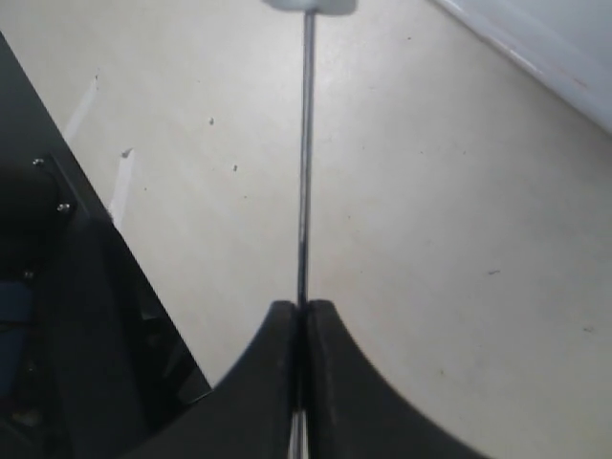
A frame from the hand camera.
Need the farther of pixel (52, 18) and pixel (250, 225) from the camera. Pixel (52, 18).
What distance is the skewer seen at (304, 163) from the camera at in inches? 11.1 inches.
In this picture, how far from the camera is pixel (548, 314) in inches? 7.5 inches.
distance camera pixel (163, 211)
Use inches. 14.1 inches.
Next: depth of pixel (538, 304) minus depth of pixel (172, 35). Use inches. -8.0 inches.
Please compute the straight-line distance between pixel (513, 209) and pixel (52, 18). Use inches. 22.4 inches.
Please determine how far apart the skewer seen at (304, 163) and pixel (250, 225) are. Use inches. 2.2 inches.
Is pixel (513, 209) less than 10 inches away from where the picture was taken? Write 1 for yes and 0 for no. 1
